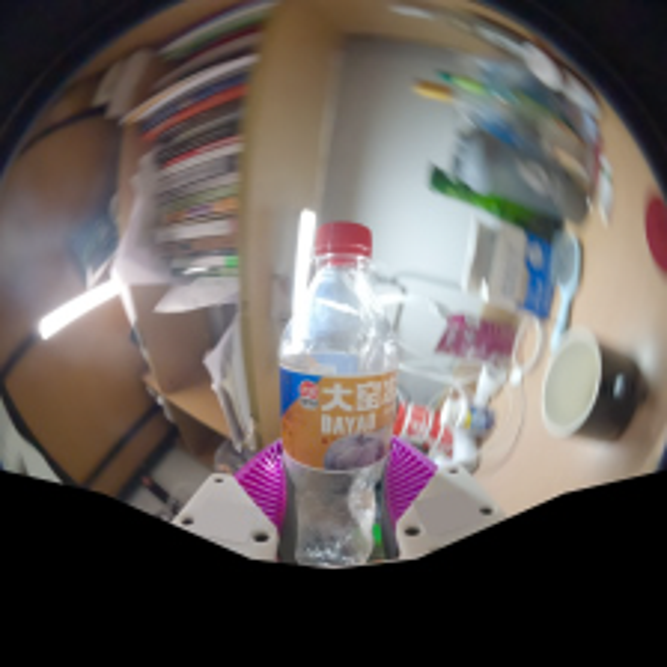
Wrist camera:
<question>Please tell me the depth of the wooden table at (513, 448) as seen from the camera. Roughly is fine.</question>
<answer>32 centimeters</answer>
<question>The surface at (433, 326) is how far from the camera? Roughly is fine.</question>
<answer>68 centimeters</answer>
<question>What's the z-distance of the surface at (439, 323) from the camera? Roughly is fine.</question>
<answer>67 centimeters</answer>
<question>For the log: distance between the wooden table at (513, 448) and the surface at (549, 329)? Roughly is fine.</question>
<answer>20 centimeters</answer>
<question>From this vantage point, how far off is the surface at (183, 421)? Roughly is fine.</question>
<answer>77 centimeters</answer>
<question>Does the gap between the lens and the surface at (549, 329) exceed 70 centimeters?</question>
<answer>no</answer>
